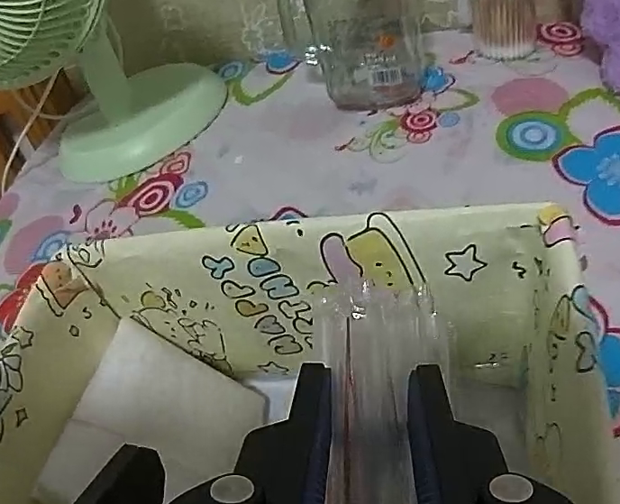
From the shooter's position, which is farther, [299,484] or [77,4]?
[77,4]

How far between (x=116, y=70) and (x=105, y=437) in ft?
1.20

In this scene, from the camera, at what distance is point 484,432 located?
9.5 cm

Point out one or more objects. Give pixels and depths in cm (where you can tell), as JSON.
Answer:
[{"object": "folded white cloth", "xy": [156, 401], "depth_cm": 20.4}, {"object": "clear crinkled plastic bottle", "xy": [377, 464]}, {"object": "yellow cartoon-print box", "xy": [561, 347], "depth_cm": 13.5}]

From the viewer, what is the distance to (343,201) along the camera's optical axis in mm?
349

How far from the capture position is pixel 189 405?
21.0 centimetres

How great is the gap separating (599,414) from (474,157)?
0.25 metres

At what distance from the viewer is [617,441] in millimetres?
193

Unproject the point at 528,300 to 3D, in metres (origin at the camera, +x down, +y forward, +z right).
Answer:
(0.017, 0.184, 0.076)

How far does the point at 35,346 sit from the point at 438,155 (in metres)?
0.27

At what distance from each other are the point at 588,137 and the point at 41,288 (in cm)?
32.8

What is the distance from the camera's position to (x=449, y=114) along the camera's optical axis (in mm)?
385

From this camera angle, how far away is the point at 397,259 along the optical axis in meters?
0.18

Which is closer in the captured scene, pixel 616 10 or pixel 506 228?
pixel 506 228

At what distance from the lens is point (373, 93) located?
39.9 centimetres

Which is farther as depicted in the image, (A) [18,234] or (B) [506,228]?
(A) [18,234]

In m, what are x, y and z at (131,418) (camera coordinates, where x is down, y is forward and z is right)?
(0.062, 0.196, -0.068)

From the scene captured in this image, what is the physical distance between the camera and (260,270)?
0.647 ft
